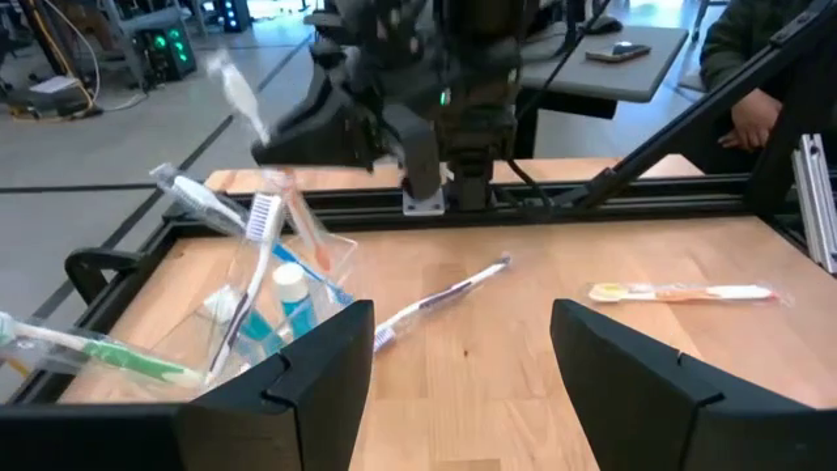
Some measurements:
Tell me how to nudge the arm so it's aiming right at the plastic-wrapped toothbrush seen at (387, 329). 4.2 cm left, then 14.9 cm down
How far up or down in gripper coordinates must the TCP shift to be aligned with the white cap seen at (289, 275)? 7.4 cm down
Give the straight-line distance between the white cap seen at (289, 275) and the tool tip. about 22.4 cm
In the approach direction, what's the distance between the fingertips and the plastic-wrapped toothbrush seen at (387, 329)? about 23.3 cm
